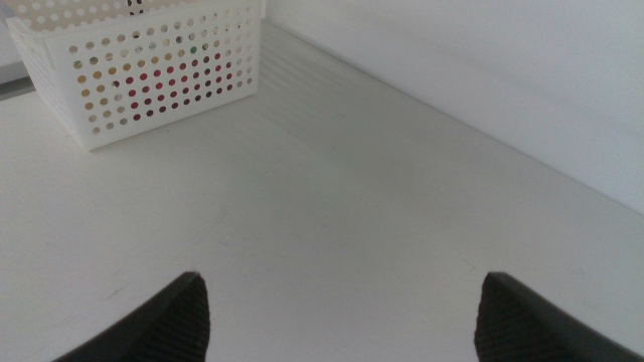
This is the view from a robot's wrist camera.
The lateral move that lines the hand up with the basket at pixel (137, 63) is 205 millimeters left.
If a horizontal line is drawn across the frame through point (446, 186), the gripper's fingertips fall below it.
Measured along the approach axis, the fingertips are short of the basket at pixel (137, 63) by 400 millimeters.
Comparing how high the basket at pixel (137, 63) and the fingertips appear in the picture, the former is higher.
